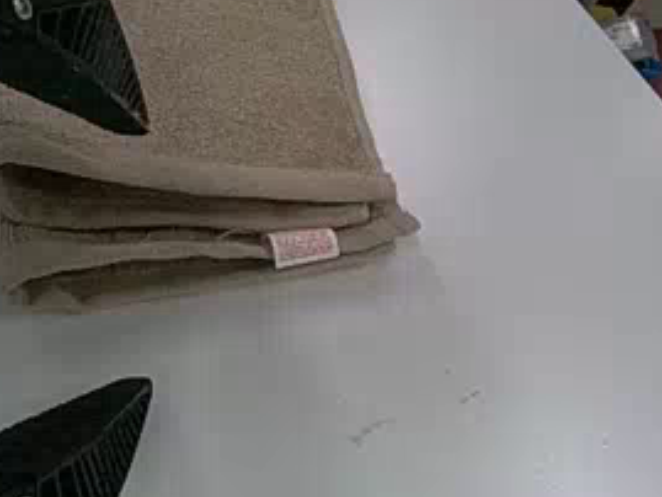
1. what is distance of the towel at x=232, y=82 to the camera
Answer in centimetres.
Close to 27.6 cm.
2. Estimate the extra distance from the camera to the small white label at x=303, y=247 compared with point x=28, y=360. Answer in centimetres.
The small white label at x=303, y=247 sits 3.4 cm further back.
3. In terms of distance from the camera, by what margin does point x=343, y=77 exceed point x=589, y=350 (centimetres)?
Depth difference is 4.9 cm.
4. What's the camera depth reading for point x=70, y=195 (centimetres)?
It's roughly 19.7 cm from the lens.
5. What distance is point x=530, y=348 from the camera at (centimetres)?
About 24.5 cm.
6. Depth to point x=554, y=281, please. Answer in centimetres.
Somewhere near 27.0 cm.
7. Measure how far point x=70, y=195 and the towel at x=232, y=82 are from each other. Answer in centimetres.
It's about 11.2 cm.
